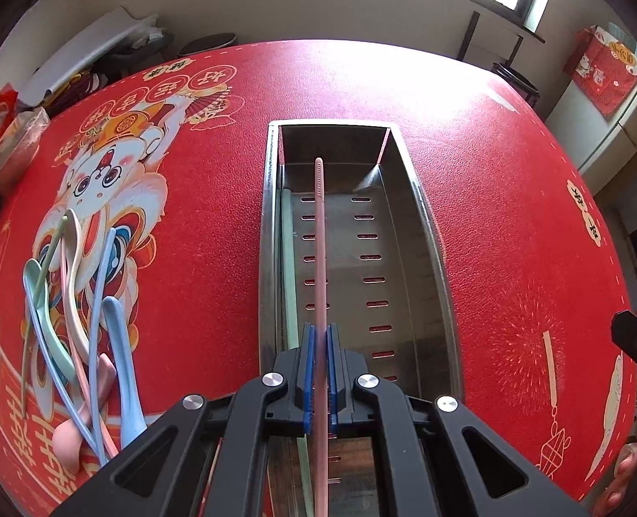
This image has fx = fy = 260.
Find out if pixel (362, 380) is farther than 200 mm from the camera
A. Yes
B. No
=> B
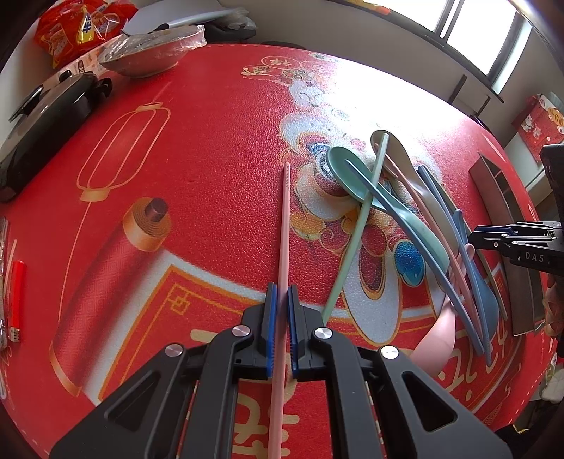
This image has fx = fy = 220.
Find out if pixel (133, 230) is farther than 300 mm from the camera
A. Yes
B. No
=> B
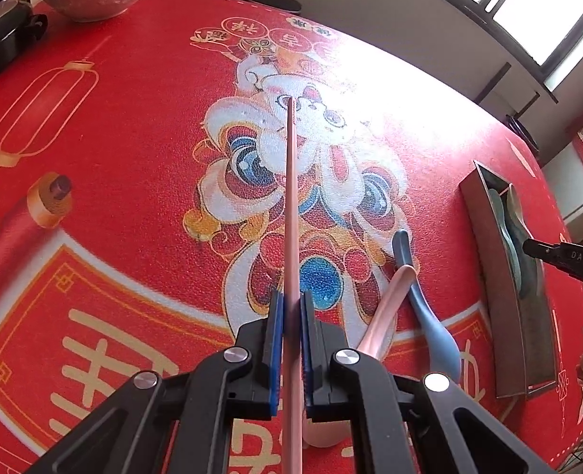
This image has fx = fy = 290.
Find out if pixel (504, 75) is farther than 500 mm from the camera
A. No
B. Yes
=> B
